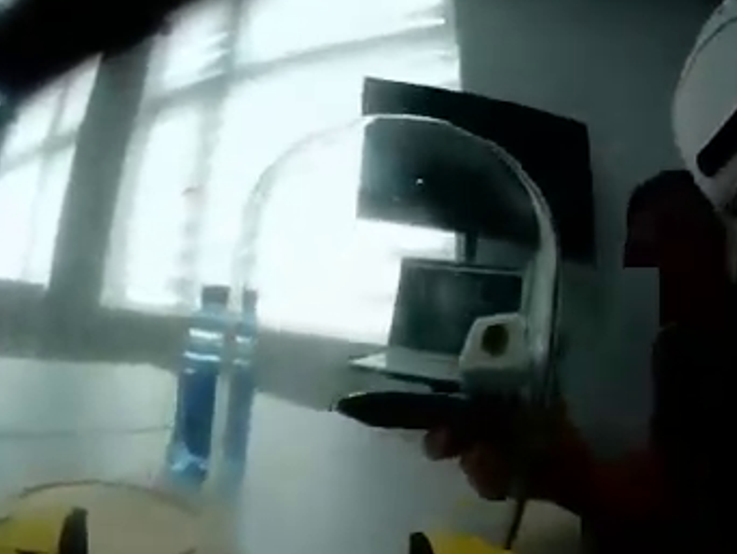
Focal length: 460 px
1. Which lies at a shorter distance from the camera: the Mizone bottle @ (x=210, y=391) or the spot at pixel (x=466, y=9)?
The Mizone bottle @ (x=210, y=391).
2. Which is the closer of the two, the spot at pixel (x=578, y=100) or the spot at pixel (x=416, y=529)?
The spot at pixel (x=416, y=529).
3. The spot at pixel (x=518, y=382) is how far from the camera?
33.1 centimeters.
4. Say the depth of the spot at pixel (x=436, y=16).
155.5 centimeters.
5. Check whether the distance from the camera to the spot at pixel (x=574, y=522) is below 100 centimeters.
Yes.
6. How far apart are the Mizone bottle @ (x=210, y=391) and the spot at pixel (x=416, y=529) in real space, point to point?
26.2 centimeters.
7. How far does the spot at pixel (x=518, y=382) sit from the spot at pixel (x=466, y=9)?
162.3 centimeters.
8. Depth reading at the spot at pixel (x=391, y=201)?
109.3 centimeters.
